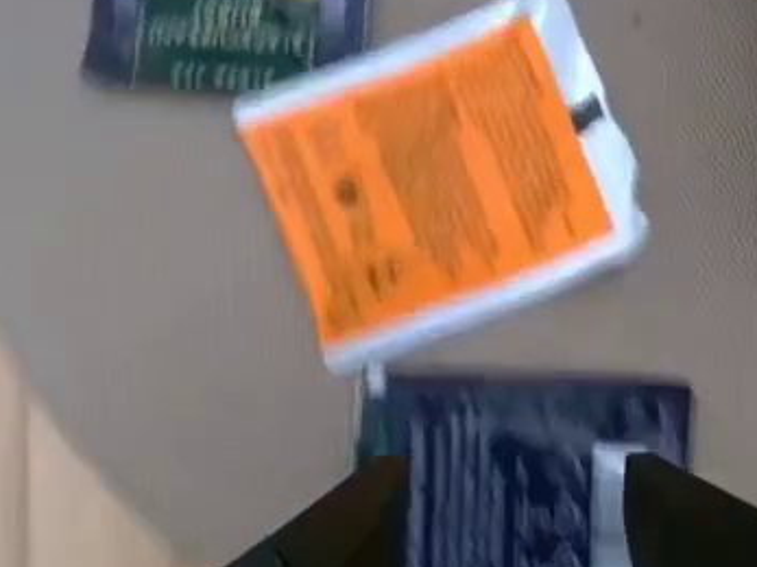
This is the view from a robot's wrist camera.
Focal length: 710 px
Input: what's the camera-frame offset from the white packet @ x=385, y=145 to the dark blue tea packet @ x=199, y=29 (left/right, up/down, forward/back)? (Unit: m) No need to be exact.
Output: 0.04 left, then 0.03 up, then 0.00 forward
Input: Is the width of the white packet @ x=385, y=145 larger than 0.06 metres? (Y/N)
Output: Y.
